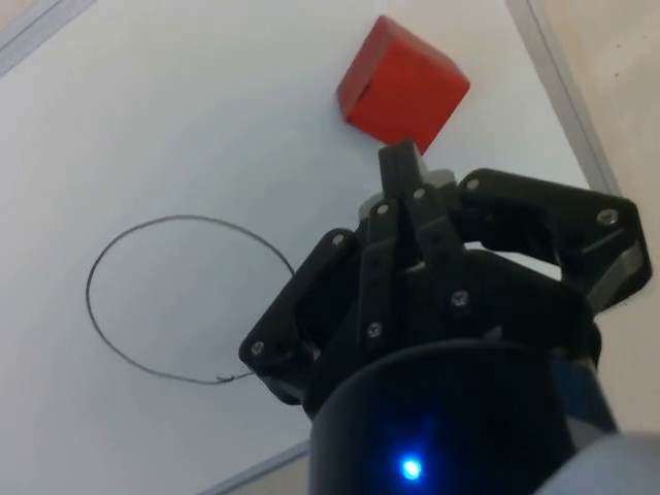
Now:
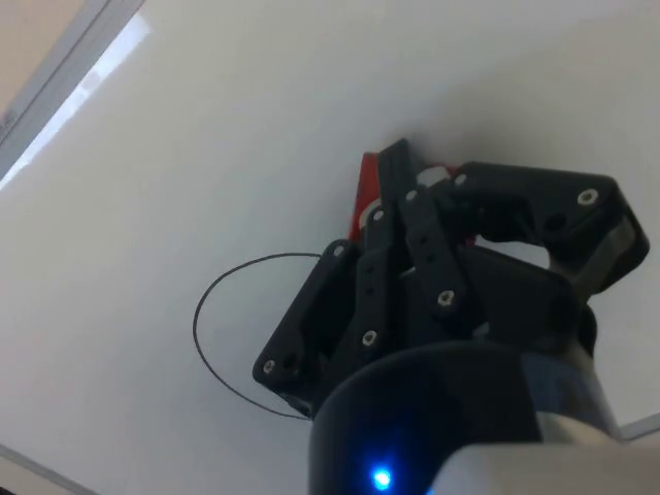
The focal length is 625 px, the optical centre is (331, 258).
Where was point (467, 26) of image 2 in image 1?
[336, 52]
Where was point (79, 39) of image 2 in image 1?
[38, 20]
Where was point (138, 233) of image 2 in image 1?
[54, 190]
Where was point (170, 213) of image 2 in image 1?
[87, 174]
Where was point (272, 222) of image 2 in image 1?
[175, 188]
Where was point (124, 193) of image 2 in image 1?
[48, 152]
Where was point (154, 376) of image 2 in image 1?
[40, 332]
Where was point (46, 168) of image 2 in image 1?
out of view
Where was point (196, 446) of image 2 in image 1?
[68, 407]
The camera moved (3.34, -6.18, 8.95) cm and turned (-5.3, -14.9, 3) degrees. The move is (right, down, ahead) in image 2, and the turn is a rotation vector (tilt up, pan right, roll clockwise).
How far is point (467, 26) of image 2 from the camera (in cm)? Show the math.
In image 1: (336, 52)
Lens distortion: small
With the camera's turn undone = (336, 52) rotated by (5.3, 14.9, -3) degrees = (493, -28)
Disparity in y = -28 - 26 = -54 px
Pixels from centre = -28 - 258 = -286 px
Depth = (focal length · move down - pixels from centre · move ahead) / disparity = (625 · (-6.18) - (-286) · 8.95) / (-54) = (-3862.5 - (-2559.7)) / (-54) = -1302.8 / (-54) = 24.1 cm
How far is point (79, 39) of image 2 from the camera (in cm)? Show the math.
In image 1: (38, 20)
Lens distortion: small
With the camera's turn undone = (38, 20) rotated by (5.3, 14.9, -3) degrees = (199, -14)
Disparity in x = 199 - 79 = 120 px
Pixels from centre = 199 - 331 = -132 px
Depth = (focal length · move right - pixels from centre · move ahead) / disparity = (625 · 3.34 - (-132) · 8.95) / 120 = (2087.5 - (-1181.4)) / 120 = 3268.9 / 120 = 27.2 cm
